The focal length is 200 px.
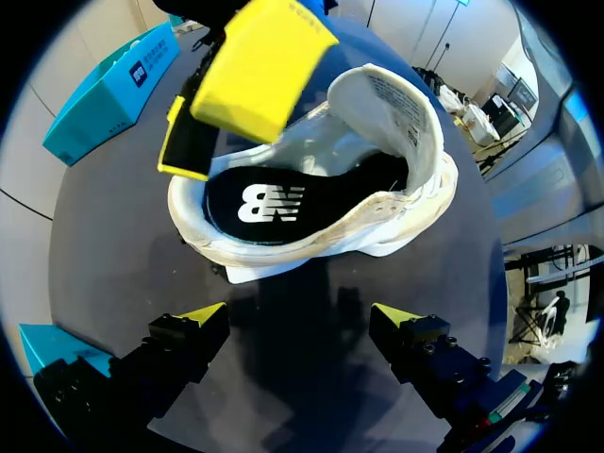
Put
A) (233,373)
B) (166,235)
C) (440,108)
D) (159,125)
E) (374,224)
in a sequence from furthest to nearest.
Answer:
(440,108), (159,125), (166,235), (233,373), (374,224)

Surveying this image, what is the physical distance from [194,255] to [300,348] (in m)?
0.147

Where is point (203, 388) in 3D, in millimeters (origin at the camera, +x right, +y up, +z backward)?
(-110, -179, -154)

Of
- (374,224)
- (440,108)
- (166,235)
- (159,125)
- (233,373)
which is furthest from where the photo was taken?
(440,108)

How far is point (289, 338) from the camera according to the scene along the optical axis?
17.7cm

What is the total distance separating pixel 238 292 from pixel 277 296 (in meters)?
0.040

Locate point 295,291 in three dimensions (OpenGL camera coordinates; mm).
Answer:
(-4, -59, -190)

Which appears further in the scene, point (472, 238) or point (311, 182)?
point (472, 238)

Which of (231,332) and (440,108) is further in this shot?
(440,108)

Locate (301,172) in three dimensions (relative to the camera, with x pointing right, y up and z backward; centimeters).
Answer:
(0.1, 4.9, -16.2)

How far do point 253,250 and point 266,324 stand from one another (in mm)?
103

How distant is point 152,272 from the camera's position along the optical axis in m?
0.185

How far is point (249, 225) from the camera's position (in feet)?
0.417

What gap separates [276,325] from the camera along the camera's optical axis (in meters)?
0.180

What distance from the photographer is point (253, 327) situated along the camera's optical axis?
0.584 feet

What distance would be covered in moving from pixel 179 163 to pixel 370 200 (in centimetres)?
8.5

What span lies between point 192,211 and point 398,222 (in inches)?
5.79

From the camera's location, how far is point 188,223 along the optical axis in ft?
0.299

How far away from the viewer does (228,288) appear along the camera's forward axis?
187mm

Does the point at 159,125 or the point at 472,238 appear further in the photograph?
the point at 159,125

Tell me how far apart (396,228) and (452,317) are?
165 millimetres

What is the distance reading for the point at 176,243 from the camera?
196mm

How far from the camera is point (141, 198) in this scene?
0.208 metres
